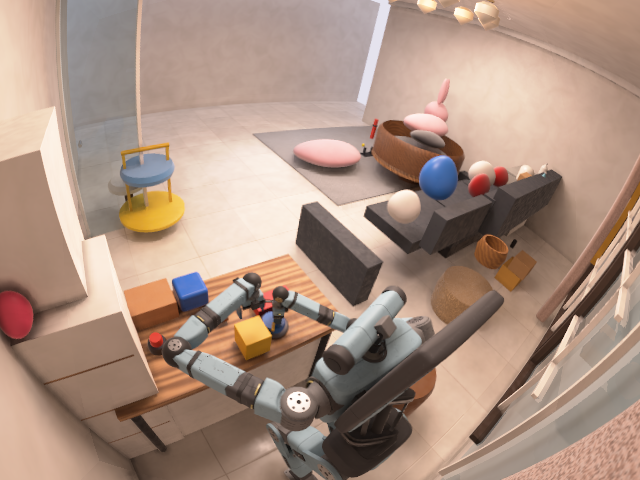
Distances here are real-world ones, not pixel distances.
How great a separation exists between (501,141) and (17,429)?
6194 millimetres

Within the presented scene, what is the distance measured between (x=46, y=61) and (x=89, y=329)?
2.46m

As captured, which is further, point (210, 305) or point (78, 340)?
point (210, 305)

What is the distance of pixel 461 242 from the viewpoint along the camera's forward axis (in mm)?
3692

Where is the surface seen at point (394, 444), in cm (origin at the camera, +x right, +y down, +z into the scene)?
(29.2, 80.3, 108.7)

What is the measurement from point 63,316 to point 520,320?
3.80 meters

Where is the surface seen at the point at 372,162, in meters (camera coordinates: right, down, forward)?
(0.888, -1.311, 5.373)

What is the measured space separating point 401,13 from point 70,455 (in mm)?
7652

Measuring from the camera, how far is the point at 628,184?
76.38 inches

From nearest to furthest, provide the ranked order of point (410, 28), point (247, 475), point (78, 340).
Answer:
point (78, 340) < point (247, 475) < point (410, 28)

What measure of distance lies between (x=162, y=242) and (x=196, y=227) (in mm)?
416

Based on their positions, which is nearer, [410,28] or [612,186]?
[612,186]

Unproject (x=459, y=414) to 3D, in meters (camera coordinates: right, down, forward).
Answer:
(1.076, 1.346, 2.115)

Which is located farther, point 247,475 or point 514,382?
point 514,382

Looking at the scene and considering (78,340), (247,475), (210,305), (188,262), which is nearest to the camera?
(78,340)

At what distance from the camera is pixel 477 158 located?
5287 mm

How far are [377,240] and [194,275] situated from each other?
2453 millimetres

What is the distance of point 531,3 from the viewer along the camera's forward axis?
2.01 metres

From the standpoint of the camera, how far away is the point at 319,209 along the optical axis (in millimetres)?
3069

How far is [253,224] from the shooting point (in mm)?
3491

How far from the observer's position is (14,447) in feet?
1.33

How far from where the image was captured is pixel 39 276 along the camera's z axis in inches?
27.11

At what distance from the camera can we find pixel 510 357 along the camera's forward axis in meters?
2.62
